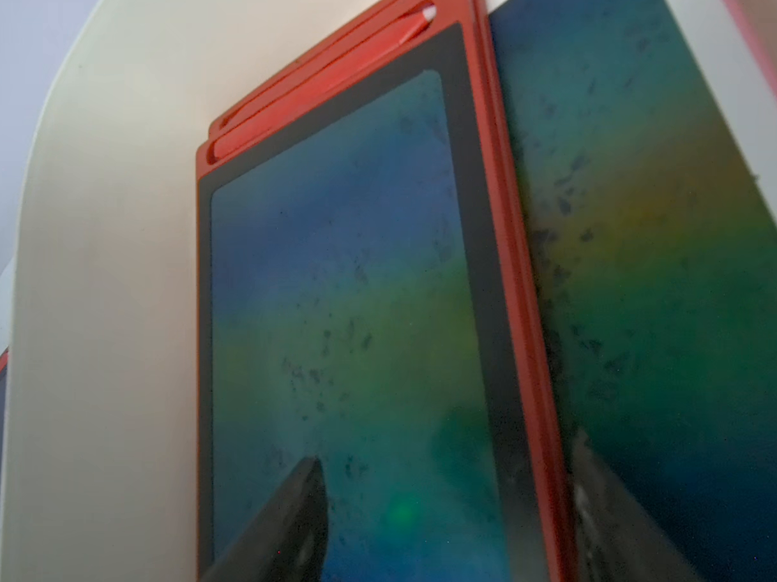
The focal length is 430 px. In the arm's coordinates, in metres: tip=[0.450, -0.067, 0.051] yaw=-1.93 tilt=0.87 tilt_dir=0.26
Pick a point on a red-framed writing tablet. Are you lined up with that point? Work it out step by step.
Red-framed writing tablet: at (344, 323)
Spot straight below the gripper: (485, 460)
Offset right in the picture ≈ -0.052 m
Offset up in the picture ≈ 0.032 m
Picture right, in the arm's axes = (cos(yaw), sin(yaw)) = (cos(-1.93), sin(-1.93)) = (-0.352, -0.936)
Picture up, in the arm's axes = (-sin(yaw), cos(yaw)) = (0.936, -0.352)
Move = offset right × picture right + offset up × picture up = -0.052 × (-0.352, -0.936) + 0.032 × (0.936, -0.352) = (0.048, 0.037) m
New position = tip + move = (0.450, -0.067) + (0.048, 0.037) = (0.498, -0.030) m
Length of the move = √(0.048² + 0.037²) = 0.061 m
Lined up (within 0.02 m)? 0.061 ≥ 0.02, so no
